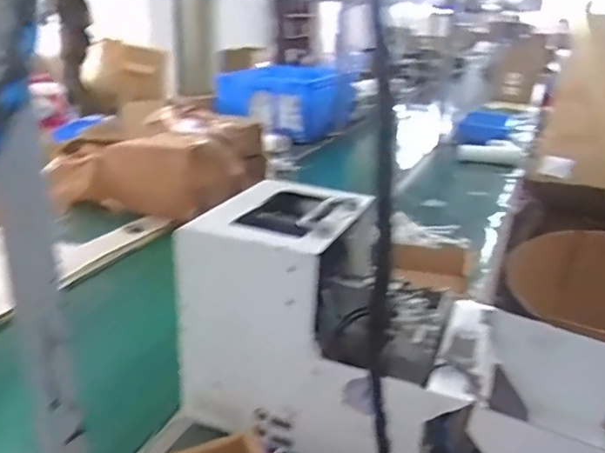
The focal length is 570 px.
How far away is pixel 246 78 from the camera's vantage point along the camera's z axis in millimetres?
2189

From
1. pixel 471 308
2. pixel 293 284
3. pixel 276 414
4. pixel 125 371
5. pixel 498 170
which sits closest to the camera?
pixel 293 284

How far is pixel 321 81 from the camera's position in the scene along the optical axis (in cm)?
233.1

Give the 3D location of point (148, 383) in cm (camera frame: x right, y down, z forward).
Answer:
(-36.0, 36.8, 131.6)

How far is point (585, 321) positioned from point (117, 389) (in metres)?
1.352

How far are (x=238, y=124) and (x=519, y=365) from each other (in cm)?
98.6

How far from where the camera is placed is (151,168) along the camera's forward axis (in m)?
1.325

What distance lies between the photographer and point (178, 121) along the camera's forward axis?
1509 millimetres

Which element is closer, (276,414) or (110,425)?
(276,414)

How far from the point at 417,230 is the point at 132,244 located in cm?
65.2

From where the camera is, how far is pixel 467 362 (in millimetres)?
615

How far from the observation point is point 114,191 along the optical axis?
4.608 ft

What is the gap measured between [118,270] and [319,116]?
1.146m

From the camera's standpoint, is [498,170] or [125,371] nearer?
[125,371]

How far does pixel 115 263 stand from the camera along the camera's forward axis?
124.0cm

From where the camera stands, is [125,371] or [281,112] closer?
[125,371]

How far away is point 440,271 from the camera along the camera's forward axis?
1.106 m

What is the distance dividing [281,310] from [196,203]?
31.46 inches

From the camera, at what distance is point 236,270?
0.620 m

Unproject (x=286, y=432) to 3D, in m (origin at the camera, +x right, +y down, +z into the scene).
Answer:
(-0.019, 0.244, 0.664)

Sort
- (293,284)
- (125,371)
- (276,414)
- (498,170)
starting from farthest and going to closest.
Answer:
(498,170), (125,371), (276,414), (293,284)

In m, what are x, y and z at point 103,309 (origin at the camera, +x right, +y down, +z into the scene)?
(-0.445, 0.187, 1.265)

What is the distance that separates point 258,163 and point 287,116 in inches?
26.27
